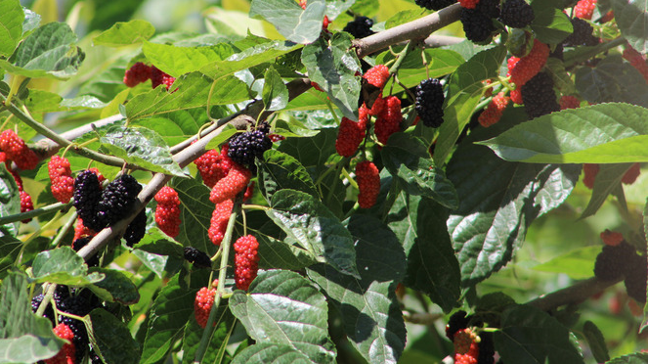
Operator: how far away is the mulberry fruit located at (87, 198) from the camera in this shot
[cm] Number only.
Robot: 36.5
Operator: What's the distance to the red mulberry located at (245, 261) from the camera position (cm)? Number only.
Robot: 35.7
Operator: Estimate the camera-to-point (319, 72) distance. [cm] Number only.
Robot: 36.6
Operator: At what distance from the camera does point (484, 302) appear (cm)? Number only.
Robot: 49.1
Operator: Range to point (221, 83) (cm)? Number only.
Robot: 39.7
